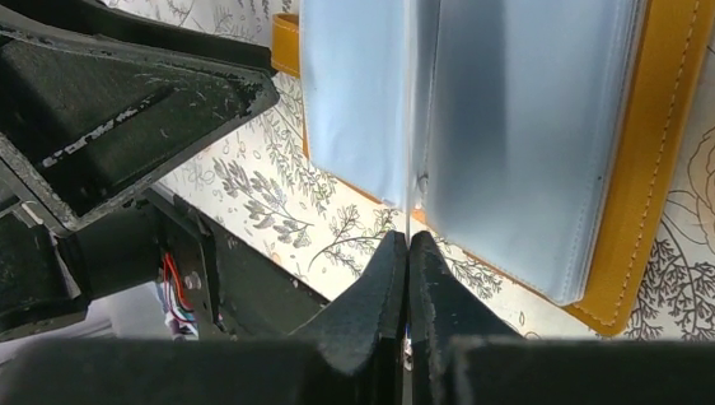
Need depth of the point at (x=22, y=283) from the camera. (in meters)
0.375 meters
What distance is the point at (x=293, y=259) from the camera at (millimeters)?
300 millimeters
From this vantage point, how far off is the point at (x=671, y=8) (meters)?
0.109 meters
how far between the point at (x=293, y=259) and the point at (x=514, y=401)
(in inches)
10.8 inches
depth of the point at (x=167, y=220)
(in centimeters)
43.3 centimeters
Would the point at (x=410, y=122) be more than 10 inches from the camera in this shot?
no
